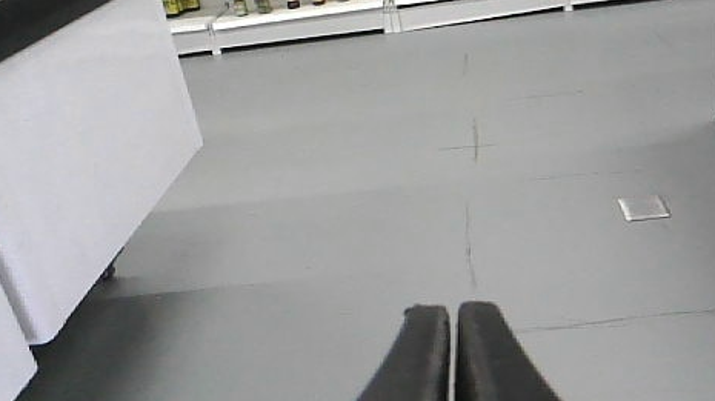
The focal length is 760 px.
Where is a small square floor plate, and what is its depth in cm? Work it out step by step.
Pixel: (637, 209)
Endpoints: (622, 210), (667, 206)
Span in the image = sqrt((667 - 622)^2 + (210 - 206)^2) = 45 px
Physical span: about 11.7 cm
Distance = focal length * physical span / span in the image = 760 * 11.7 / 45 = 197.6 cm
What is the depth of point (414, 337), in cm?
10.4
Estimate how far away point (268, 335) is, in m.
1.716
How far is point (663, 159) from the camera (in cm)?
227.0
